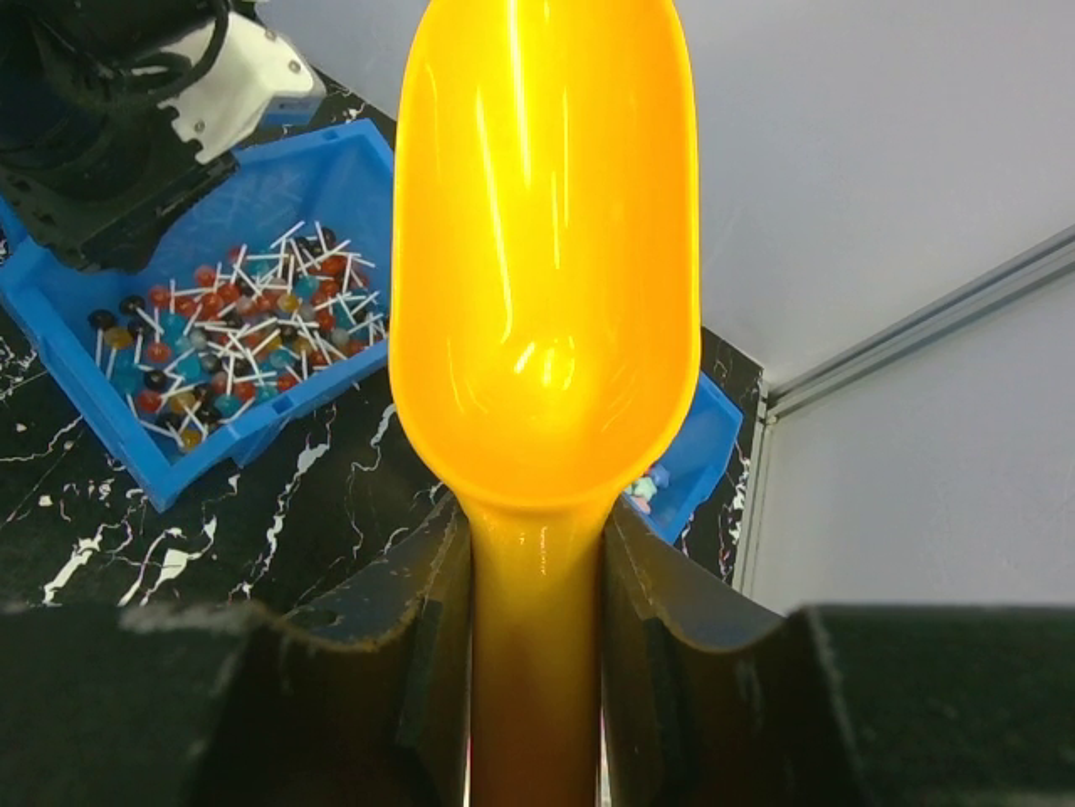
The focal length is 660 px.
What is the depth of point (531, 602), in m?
0.111
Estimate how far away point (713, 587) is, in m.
0.088
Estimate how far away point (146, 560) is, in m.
0.398
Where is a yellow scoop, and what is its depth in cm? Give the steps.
Location: (543, 345)
Edges: (397, 403), (687, 403)
Apparent size = 687 − 397 = 290 px
Actual size ≈ 5.0 cm
Depth = focal length × actual size / apparent size = 660 × 5.0 / 290 = 11.4 cm
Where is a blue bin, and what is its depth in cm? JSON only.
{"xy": [330, 175], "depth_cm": 50.0}
